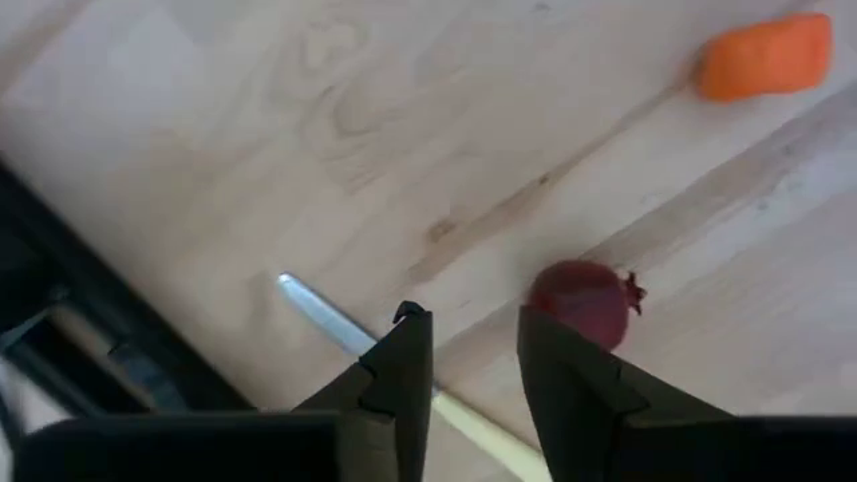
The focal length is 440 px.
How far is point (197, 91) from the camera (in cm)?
20.7
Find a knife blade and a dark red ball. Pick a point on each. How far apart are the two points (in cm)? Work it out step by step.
Knife blade: at (323, 311), depth ≈ 24.4 cm
Dark red ball: at (583, 301), depth ≈ 19.9 cm
Gap across the image ≈ 13.1 cm
Depth gap = 24.4 - 19.9 = 4.5 cm
Distance = √(gap across the image² + depth gap²) = √(13.1² + 4.5²) = 13.9 cm
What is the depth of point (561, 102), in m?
0.20
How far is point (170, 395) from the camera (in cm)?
24.1
